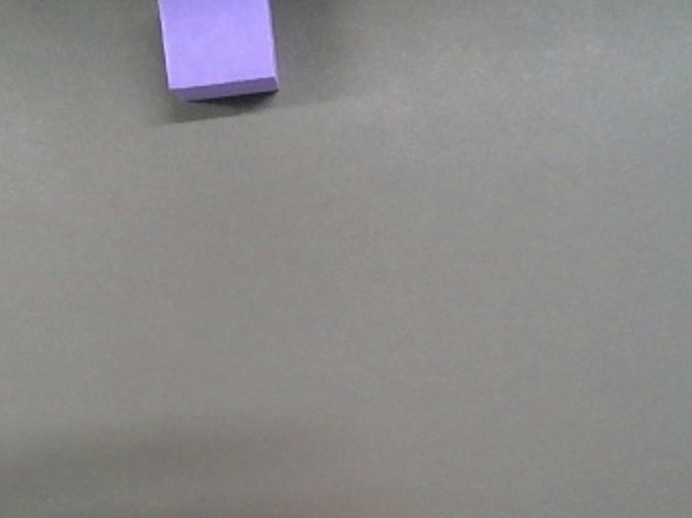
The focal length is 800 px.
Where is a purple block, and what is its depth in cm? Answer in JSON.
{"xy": [220, 54], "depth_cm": 44.2}
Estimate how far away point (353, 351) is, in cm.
53.3
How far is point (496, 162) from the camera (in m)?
0.503
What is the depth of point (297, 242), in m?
0.520
